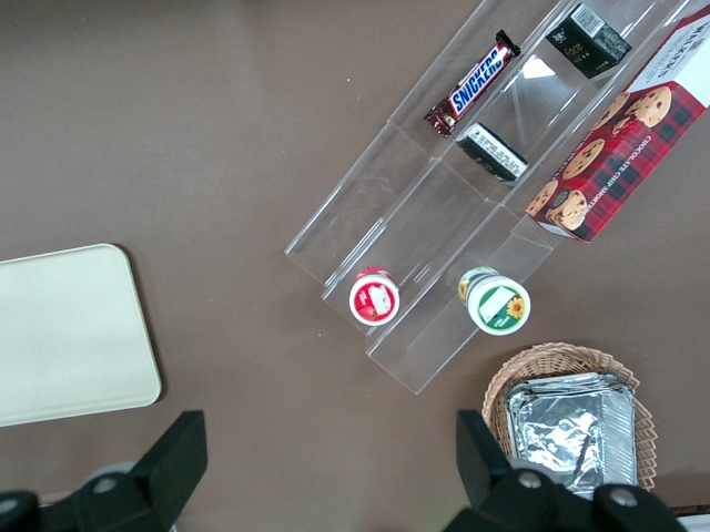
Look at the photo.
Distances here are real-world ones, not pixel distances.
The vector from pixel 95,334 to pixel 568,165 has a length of 27.2 inches.
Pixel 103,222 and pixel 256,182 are 9.2 inches apart.
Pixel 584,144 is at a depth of 18.8 inches.
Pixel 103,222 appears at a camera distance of 25.2 inches.
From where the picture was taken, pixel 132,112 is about 24.0 inches away.
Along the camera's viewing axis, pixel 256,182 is 24.3 inches out.
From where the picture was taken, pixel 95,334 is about 26.5 inches away.
